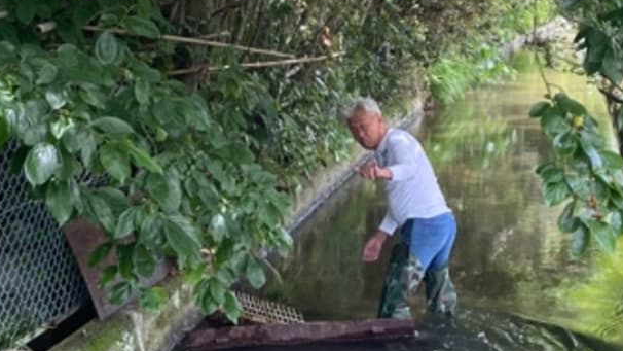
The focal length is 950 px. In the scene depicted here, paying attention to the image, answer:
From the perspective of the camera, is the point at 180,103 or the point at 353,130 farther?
the point at 353,130

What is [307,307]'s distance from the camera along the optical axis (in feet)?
23.8

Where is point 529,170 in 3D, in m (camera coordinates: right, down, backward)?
(2.98, -0.07, -12.87)

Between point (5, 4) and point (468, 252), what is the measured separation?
5.69 m

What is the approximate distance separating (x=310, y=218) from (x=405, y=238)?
13.7 feet

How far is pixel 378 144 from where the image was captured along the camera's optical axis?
20.4 feet

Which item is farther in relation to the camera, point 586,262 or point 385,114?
point 385,114

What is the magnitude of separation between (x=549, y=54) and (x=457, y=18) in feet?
17.6

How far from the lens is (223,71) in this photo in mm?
4966

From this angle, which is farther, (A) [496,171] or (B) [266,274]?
(A) [496,171]

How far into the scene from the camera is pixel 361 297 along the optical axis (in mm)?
7478

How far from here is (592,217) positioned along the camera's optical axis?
3.14m

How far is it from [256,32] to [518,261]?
3.29m

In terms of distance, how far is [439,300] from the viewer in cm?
662

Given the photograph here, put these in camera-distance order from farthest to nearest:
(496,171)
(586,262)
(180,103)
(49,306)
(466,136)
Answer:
(466,136)
(496,171)
(586,262)
(49,306)
(180,103)

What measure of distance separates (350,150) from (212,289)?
7.91 metres

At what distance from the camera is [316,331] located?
247 inches

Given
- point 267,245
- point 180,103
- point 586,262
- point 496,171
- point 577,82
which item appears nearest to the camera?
point 180,103

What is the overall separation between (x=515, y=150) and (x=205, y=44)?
10525 millimetres

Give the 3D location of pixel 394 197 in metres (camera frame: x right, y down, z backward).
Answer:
(0.55, 0.14, -6.30)

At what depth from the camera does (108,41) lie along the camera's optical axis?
12.3 feet

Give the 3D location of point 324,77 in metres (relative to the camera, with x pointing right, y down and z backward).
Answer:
(0.12, -0.93, -8.98)

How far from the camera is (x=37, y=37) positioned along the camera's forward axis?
4035mm
